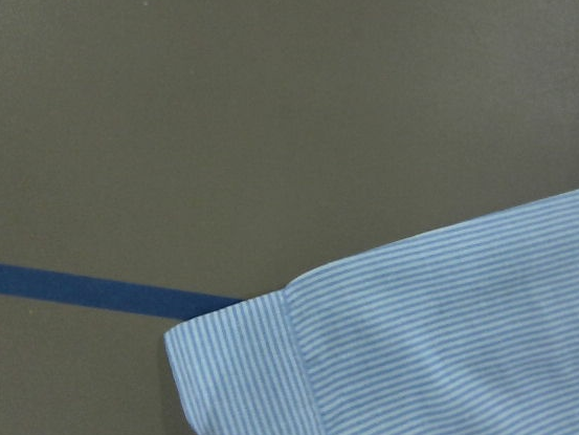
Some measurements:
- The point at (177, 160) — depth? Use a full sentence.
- The distance from the camera to the point at (177, 160) is 0.174 m.
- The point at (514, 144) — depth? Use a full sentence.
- The distance from the camera to the point at (514, 144) is 0.189 m.
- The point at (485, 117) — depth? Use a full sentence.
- The distance from the camera to the point at (485, 117) is 0.189 m.
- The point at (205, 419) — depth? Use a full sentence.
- The distance from the camera to the point at (205, 419) is 0.160 m.
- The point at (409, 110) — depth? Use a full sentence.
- The distance from the camera to the point at (409, 110) is 0.186 m.
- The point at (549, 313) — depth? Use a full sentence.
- The distance from the camera to the point at (549, 313) is 0.182 m.
